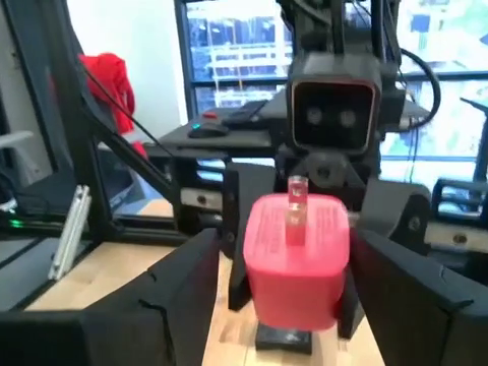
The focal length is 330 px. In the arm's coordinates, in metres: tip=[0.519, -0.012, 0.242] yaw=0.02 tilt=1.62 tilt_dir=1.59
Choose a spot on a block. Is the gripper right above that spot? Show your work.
Block: pixel (295, 249)
Where the gripper would land: (290, 238)
Offset right in the picture ~ 0.001 m
Offset up in the picture ~ -0.006 m
Picture right, in the arm's axes = (cos(yaw), sin(yaw)) = (cos(0.02), sin(0.02)) = (1.000, 0.020)
Picture up, in the arm's axes = (-sin(yaw), cos(yaw)) = (-0.020, 1.000)
Move = offset right * picture right + offset up * picture up = 0.001 * (1.000, 0.020) + (-0.006) * (-0.020, 1.000) = (0.001, -0.006) m
New position = tip + move = (0.519, -0.012) + (0.001, -0.006) = (0.520, -0.018) m
Length of the move = sqrt(0.001**2 + (-0.006)**2) = 0.006 m
Lined up (within 0.02 m)? 0.006 < 0.02, so yes
